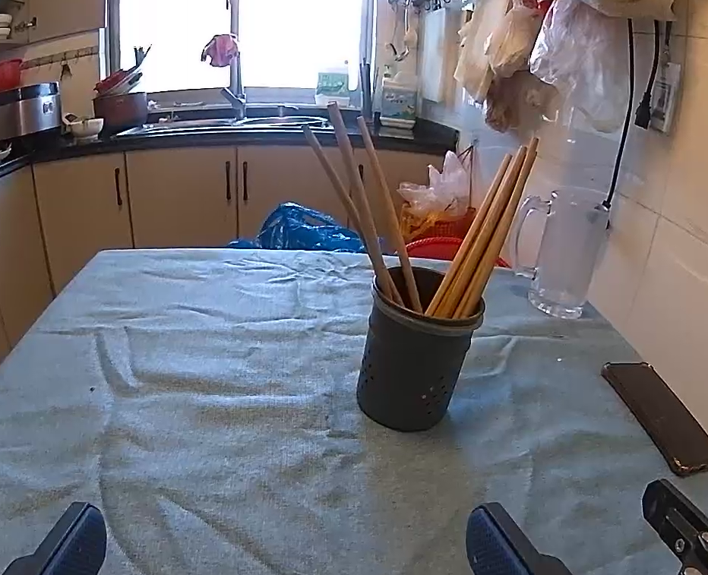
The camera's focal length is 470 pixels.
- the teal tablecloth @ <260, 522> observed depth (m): 0.250
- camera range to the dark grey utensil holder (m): 0.320
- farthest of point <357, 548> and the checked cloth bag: No checked cloth bag in view
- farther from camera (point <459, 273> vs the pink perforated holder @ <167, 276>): No pink perforated holder in view
